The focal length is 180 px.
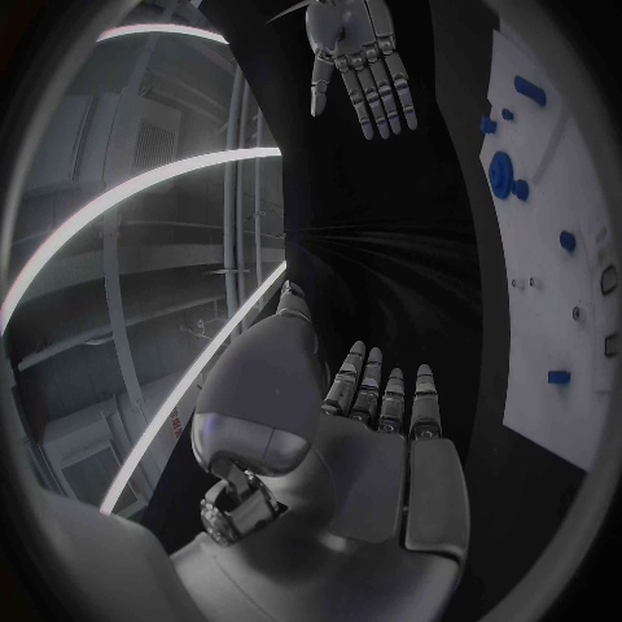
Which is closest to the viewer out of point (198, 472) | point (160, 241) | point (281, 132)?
point (198, 472)

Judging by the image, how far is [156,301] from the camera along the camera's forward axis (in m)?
1.563

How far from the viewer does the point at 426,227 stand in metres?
0.913

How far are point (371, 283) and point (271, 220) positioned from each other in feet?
8.933

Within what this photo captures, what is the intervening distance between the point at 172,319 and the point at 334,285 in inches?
80.76

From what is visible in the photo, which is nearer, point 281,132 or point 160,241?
point 281,132

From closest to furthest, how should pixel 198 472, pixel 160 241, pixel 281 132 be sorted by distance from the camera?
pixel 198 472 < pixel 281 132 < pixel 160 241

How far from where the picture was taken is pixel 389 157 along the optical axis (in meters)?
0.903

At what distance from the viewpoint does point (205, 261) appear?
6.513 ft

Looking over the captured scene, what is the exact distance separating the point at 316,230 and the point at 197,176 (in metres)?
1.922

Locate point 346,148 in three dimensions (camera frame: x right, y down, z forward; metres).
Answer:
(0.219, -0.897, 1.013)

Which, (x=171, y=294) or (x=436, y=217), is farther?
(x=171, y=294)

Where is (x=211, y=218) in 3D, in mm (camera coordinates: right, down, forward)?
(-1418, -1034, 2089)

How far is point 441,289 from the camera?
2.549 feet

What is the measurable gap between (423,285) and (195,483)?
50.98 inches

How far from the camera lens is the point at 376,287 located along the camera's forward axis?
0.951 metres

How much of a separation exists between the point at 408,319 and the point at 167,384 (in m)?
2.567

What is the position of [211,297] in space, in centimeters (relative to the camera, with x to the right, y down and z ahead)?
(-142.4, -16.0, 222.6)

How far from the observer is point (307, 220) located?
4.284 feet

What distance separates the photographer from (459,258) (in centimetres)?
77.8

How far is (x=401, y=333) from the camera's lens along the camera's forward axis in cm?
80.6

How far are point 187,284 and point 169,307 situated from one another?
34.0cm
